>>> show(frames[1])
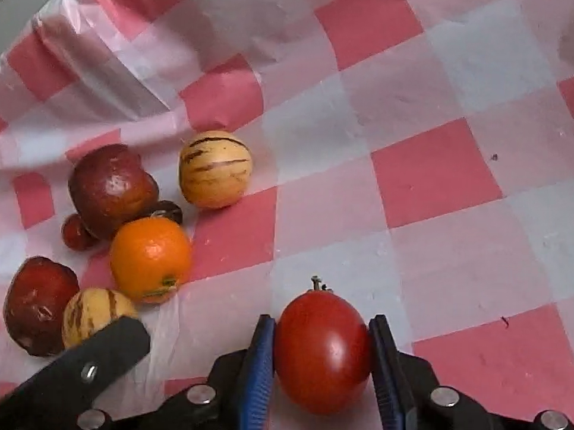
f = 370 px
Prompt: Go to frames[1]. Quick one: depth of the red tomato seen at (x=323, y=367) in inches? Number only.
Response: 4.1

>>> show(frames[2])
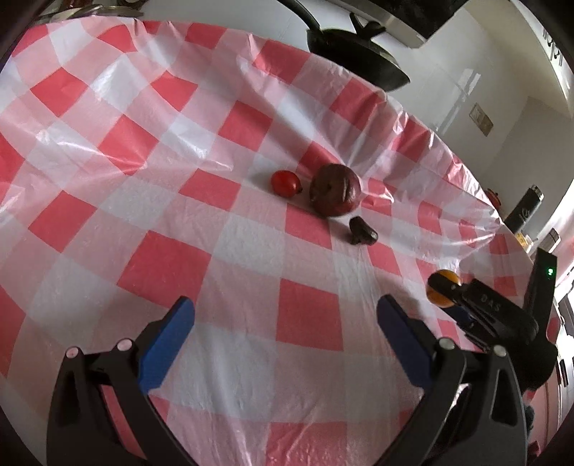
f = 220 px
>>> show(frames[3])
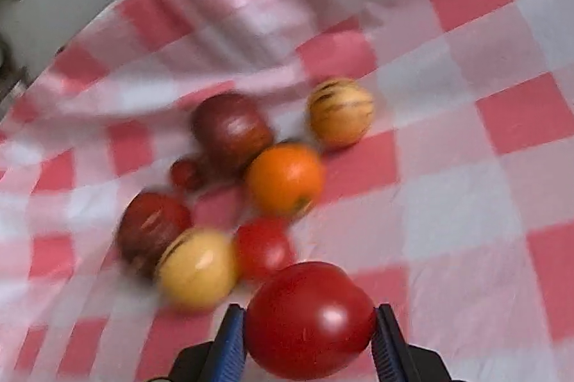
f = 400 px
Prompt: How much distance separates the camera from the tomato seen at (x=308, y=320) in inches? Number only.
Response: 4.2

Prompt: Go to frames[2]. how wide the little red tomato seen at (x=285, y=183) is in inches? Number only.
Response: 1.3

